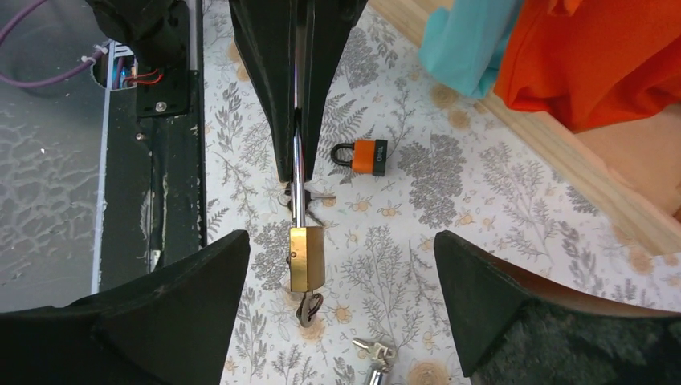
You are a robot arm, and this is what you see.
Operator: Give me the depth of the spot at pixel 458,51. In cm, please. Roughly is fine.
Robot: 38 centimeters
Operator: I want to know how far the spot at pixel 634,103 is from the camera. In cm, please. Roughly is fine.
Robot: 44 centimeters
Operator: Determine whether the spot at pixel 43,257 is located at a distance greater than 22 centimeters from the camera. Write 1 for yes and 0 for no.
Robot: 1
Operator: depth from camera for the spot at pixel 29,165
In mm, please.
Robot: 451 millimeters
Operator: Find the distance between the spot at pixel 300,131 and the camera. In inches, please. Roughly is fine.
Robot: 6 inches
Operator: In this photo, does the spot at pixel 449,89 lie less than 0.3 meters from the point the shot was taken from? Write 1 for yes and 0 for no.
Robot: 0
